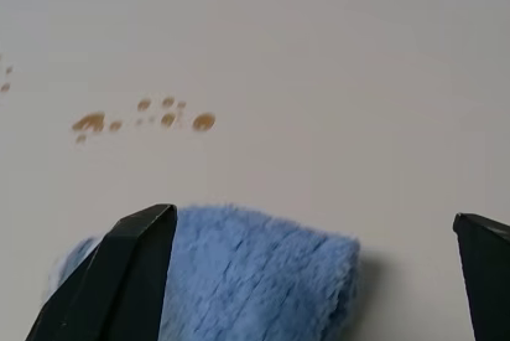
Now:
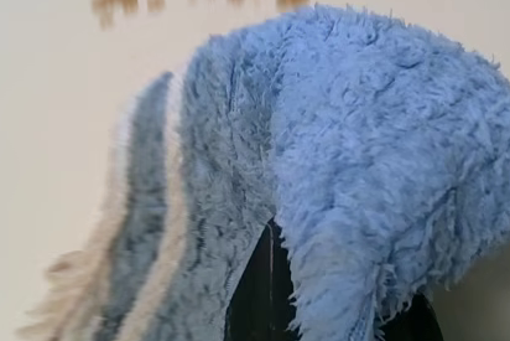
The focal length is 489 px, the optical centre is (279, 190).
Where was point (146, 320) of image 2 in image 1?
hidden
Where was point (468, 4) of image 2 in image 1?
[307, 128]
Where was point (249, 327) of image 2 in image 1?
on the gripper
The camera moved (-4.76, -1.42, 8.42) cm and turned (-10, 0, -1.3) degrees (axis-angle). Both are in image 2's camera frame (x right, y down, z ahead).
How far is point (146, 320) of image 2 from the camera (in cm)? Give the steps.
Match in image 1: hidden, so can't triangulate
Depth: about 11.3 cm
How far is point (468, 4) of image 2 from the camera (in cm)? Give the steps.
Match in image 1: (307, 128)
Lens distortion: small
With the camera's turn undone = (307, 128) rotated by (10, 0, 1.3) degrees = (311, 39)
Shift in x = 311 - 468 = -157 px
Pixels from centre = 311 - 279 = 32 px
Depth = (focal length * move right - pixels from centre * move ahead) / shift = (489 * (-4.76) - 32 * 8.42) / (-157) = (-2327.64 - 269.44) / (-157) = -2597.08 / (-157) = 16.5 cm
